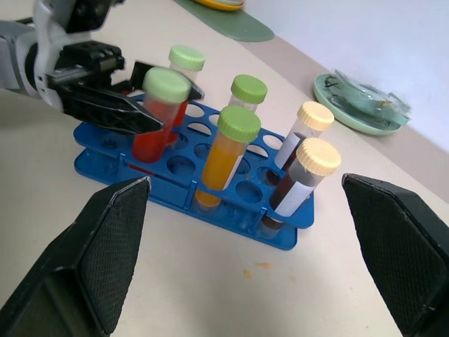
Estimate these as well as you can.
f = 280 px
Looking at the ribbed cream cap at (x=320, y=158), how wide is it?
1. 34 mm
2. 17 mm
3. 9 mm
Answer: 1
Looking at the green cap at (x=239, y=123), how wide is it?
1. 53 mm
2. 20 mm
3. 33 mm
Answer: 3
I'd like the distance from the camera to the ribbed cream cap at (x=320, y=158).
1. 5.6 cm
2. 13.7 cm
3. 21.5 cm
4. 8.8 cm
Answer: 3
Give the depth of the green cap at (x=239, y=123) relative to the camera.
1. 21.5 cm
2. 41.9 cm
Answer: 1
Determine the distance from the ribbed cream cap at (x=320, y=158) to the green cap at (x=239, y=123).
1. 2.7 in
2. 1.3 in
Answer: 1
